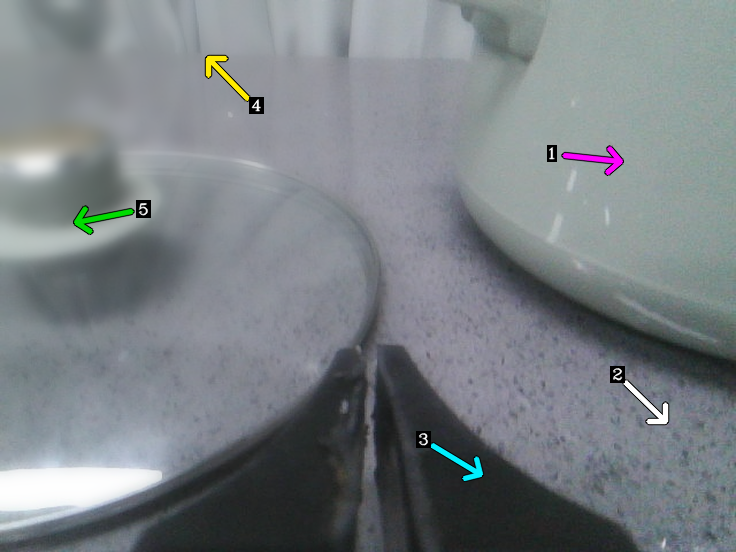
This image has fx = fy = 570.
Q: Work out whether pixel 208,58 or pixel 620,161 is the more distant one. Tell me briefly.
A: Pixel 208,58 is further.
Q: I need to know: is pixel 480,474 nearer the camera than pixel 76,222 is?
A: Yes
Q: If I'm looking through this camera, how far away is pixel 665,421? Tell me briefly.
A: Close to 18.5 centimetres.
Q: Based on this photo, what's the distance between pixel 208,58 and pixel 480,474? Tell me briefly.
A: My estimate is 59.9 centimetres.
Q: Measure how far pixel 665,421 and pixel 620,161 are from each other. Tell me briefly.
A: Estimated: 8.5 centimetres.
